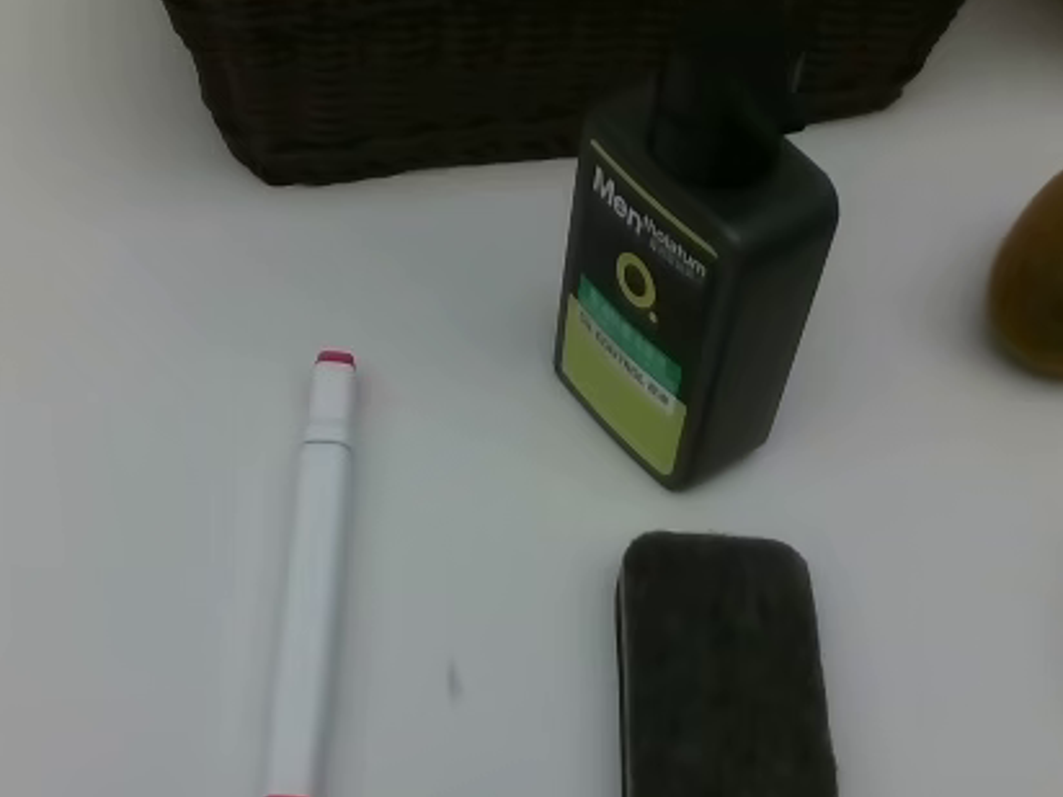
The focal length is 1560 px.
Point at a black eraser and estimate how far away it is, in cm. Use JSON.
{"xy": [728, 736], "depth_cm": 38.3}
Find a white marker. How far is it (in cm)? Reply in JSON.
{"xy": [305, 591], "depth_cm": 42.1}
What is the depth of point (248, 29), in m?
0.454
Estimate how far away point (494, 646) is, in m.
0.419
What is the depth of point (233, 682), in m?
0.410
